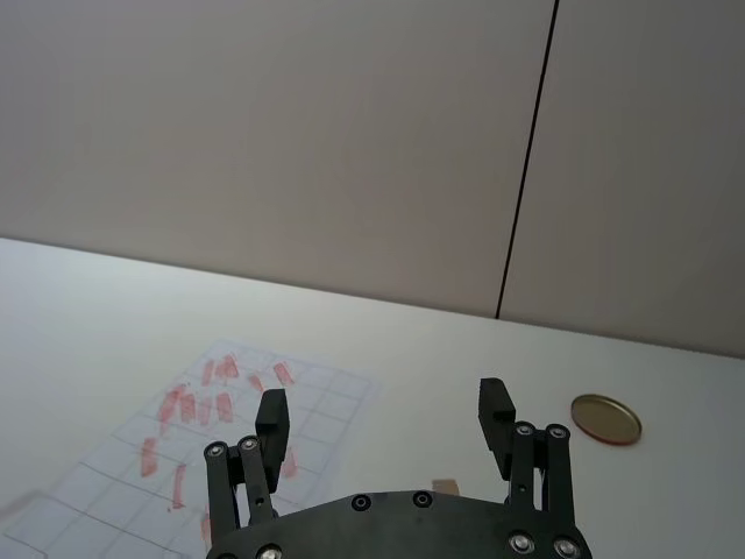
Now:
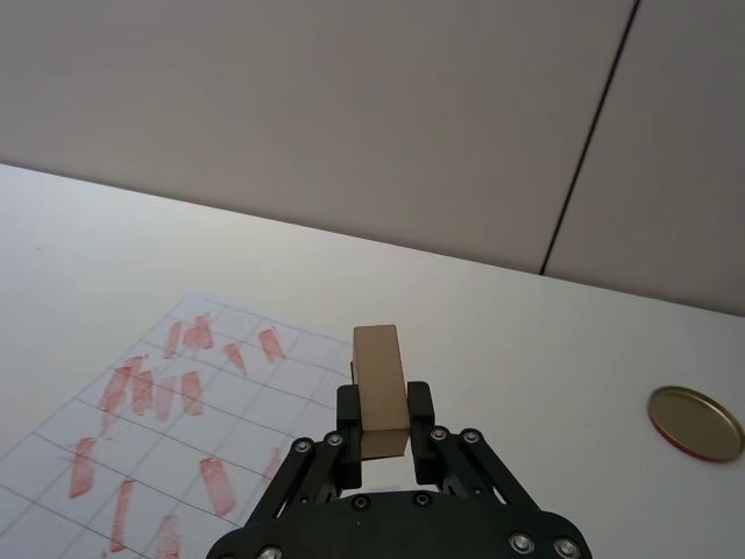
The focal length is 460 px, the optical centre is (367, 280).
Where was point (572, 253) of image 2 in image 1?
[515, 300]
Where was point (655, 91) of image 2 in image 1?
[553, 181]
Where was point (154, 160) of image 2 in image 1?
[189, 240]
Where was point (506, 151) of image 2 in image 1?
[457, 226]
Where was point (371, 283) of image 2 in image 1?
[360, 328]
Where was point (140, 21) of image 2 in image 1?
[187, 142]
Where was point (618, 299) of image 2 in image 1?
[553, 335]
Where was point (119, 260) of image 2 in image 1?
[164, 316]
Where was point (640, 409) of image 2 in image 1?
[566, 411]
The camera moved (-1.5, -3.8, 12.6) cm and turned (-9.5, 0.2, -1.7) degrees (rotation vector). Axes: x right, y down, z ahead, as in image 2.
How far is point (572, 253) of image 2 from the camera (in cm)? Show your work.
Same point in image 1: (515, 300)
Lens distortion: small
Without the rotation = (515, 300) rotated by (9.5, -0.2, 1.7) degrees = (515, 228)
Disparity in x = 515 - 572 = -57 px
Pixels from centre = 515 - 367 = 148 px
Depth = (focal length * move right - pixels from centre * move ahead) / disparity = (460 * (-1.5) - 148 * 12.6) / (-57) = (-690 - 1864.8) / (-57) = -2554.8 / (-57) = 44.8 cm
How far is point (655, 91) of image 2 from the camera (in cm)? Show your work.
Same point in image 1: (553, 181)
Lens distortion: small
Without the rotation = (553, 181) rotated by (9.5, -0.2, 1.7) degrees = (565, 104)
Disparity in x = 565 - 655 = -90 px
Pixels from centre = 565 - 367 = 198 px
Depth = (focal length * move right - pixels from centre * move ahead) / disparity = (460 * (-1.5) - 198 * 12.6) / (-90) = (-690 - 2494.8) / (-90) = -3184.8 / (-90) = 35.4 cm
